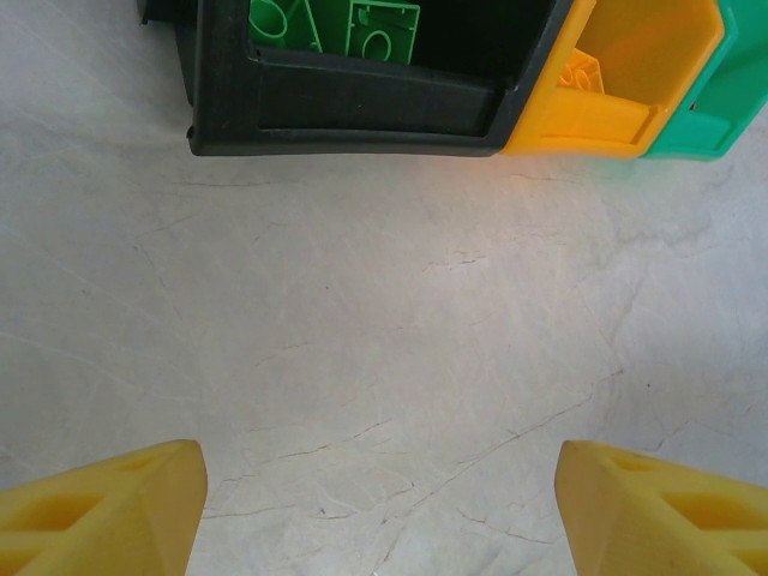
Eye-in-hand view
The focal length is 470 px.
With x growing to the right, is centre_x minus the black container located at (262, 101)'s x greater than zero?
yes
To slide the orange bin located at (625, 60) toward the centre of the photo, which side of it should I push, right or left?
right
